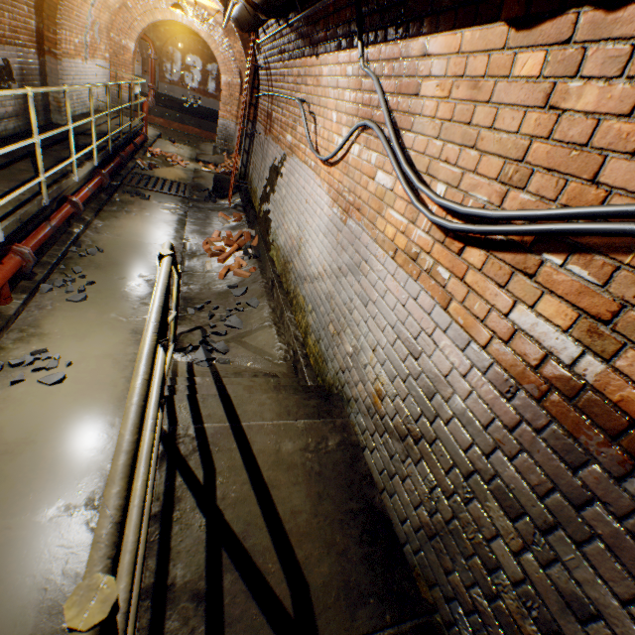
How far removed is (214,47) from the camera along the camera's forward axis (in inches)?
469

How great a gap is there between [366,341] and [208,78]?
96.7 feet

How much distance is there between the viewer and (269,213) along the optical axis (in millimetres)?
5863

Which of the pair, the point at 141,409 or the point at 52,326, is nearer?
the point at 141,409

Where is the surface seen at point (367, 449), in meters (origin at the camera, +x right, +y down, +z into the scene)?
(0.37, 0.97, 2.33)

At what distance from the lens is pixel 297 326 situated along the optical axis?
3.99 meters

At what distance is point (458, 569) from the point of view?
152cm

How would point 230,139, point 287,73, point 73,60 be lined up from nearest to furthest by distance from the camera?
point 287,73, point 73,60, point 230,139

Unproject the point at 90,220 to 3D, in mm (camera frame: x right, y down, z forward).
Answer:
(-4307, -1838, 6031)

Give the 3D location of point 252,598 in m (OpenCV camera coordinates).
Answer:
(-0.31, 1.34, 1.51)

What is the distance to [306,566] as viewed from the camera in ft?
5.53

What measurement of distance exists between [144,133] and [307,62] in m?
10.4

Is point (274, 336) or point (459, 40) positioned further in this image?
point (274, 336)

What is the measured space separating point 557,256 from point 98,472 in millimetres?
3449

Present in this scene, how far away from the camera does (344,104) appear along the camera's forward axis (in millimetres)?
2980

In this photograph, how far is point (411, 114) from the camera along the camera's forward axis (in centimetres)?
200

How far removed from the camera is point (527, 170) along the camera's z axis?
4.22 ft

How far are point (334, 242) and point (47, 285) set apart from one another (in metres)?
3.98

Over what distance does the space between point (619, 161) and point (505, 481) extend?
124 cm

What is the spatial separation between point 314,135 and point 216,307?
104 inches

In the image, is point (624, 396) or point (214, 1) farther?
point (214, 1)

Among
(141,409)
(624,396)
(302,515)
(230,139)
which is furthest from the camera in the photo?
(230,139)

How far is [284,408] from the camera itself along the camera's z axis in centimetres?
251
